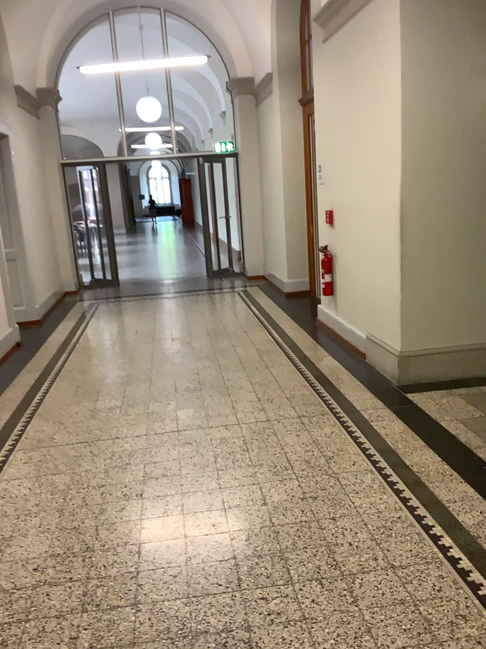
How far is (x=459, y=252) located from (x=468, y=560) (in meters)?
2.56

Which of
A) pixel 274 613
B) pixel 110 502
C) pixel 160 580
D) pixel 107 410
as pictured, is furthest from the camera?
pixel 107 410

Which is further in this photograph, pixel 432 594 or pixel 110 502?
pixel 110 502

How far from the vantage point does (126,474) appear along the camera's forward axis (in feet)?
10.7

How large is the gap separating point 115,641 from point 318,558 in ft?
2.79

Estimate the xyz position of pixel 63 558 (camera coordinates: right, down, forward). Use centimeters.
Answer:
(-77, 100, 254)

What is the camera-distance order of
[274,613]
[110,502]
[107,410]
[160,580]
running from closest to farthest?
[274,613]
[160,580]
[110,502]
[107,410]

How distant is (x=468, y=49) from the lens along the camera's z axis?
13.2 ft

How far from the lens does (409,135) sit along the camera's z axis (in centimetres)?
407

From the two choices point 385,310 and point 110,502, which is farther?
point 385,310

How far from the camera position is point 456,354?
14.6 ft

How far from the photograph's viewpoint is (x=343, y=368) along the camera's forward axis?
4827 millimetres

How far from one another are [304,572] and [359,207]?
334 cm

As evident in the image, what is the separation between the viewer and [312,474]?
311cm

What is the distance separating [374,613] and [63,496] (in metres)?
1.69

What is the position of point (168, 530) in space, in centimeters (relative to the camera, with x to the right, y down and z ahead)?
(-34, 94, 270)

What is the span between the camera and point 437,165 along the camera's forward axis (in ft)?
13.6

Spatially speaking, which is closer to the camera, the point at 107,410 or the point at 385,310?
the point at 107,410

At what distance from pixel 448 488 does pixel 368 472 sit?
1.35 ft

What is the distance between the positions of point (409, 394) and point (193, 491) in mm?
1912

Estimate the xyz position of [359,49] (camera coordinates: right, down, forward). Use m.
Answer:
(0.90, -2.10, 4.52)

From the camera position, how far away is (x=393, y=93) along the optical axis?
4139mm

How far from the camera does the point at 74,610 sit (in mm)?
2210
